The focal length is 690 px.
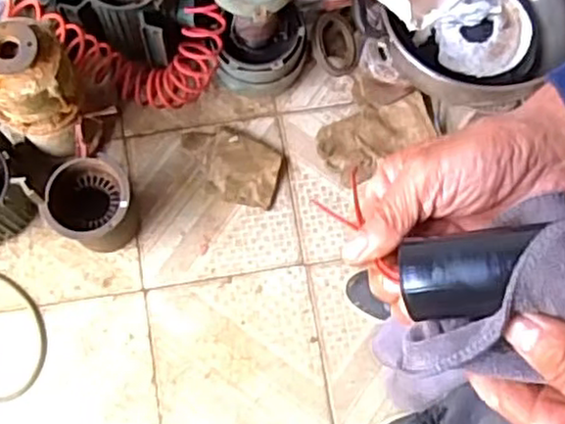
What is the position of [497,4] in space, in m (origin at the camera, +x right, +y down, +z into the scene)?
(0.369, -0.357, 1.217)

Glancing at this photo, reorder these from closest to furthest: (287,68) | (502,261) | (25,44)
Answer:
(502,261), (25,44), (287,68)

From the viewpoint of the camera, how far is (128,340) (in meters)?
1.251

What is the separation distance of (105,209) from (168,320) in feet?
0.787

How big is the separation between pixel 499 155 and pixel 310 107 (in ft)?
3.475

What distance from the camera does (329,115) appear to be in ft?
4.562

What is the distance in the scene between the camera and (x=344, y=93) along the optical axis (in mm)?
1401

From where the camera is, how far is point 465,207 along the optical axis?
0.359m

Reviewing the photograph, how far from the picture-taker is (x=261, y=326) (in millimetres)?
1269

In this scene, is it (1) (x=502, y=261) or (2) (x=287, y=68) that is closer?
(1) (x=502, y=261)

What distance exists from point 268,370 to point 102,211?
1.357ft

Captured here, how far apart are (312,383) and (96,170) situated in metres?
0.540

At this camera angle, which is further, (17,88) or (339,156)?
(339,156)

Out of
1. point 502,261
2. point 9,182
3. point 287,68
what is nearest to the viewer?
point 502,261

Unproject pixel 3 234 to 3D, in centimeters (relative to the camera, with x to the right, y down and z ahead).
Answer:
(-52.8, 4.3, 127.2)

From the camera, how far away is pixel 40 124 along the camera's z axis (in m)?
1.102

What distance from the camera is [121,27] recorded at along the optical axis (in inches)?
50.16

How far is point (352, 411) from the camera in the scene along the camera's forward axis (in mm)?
1249

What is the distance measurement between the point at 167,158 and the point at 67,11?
32.9 centimetres

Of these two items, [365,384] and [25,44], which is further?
[365,384]

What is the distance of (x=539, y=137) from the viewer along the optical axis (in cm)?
34.6

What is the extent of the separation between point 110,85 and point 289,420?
0.726 meters

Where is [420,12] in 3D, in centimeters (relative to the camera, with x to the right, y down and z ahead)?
(17.1, -24.9, 87.6)
